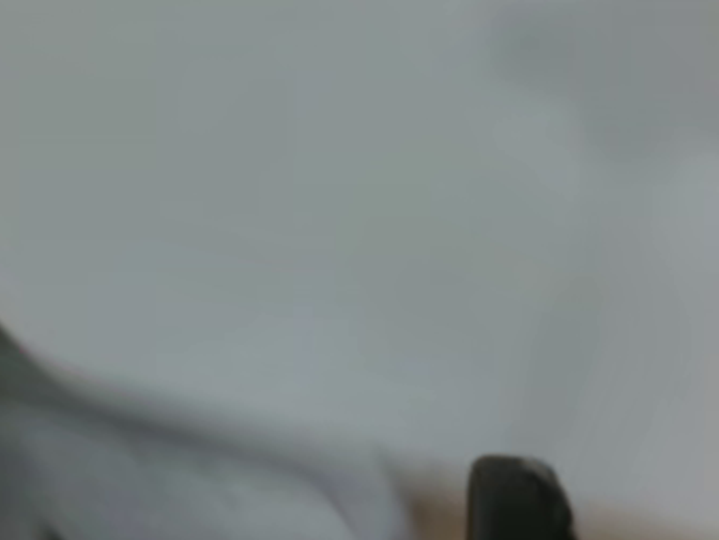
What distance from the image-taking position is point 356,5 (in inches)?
12.79

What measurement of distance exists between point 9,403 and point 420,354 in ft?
0.412

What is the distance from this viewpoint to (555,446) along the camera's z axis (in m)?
0.374

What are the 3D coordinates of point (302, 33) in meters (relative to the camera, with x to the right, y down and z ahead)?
(-0.014, -0.061, 0.330)

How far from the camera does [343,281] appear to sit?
1.180 feet

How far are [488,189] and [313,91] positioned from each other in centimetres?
5.3

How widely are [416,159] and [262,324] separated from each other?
0.068 meters

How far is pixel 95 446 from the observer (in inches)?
15.50

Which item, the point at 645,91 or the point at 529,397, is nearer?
the point at 645,91

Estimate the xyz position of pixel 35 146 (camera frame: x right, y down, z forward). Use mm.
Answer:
(-89, -34, 354)

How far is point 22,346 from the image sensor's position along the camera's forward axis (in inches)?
15.08

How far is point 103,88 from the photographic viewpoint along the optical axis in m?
0.344

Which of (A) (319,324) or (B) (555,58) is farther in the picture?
(A) (319,324)

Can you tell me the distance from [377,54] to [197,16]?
48mm

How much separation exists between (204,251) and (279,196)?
0.093 feet

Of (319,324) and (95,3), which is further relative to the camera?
(319,324)

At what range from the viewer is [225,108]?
1.121ft

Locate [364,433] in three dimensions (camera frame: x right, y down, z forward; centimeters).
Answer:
(0.1, 4.7, 38.0)

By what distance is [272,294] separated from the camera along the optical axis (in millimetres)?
365

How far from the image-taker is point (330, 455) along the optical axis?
38.4cm

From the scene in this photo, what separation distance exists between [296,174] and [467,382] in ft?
0.252
